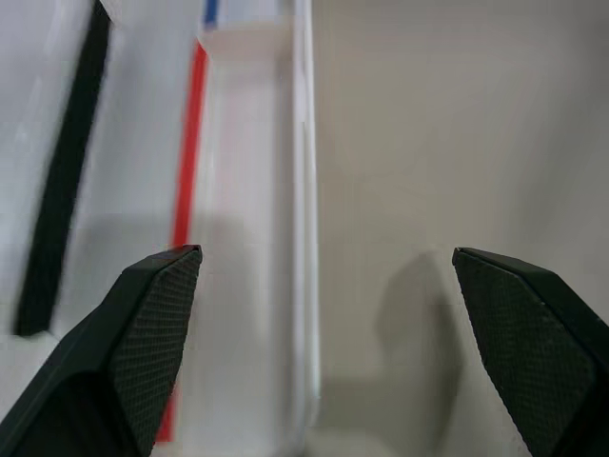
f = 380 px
Tell me the distance between the camera and the point at (x=129, y=309). Report lengths in centimetres. No need to be exact.
Answer:
6
How far is the point at (x=533, y=401) from where the picture was taken in centimetres? No need to be exact.
Answer:
7
Give me the depth of the point at (x=353, y=293). Report lengths in centimetres. No need to be exact.
Answer:
11
Depth of the point at (x=181, y=254) from the viewer in centimetres? No need to be exact.
Answer:
9
Tell me the distance from the viewpoint to the point at (x=383, y=374). Report lengths in centimetres. No need to be exact.
Answer:
10
What's the depth of the point at (x=396, y=368) in this frame in centimetres? No need to be exact.
Answer:
10
i need the depth for the point at (x=387, y=260)
Report lengths in centimetres. No need to be exact.
Answer:
11
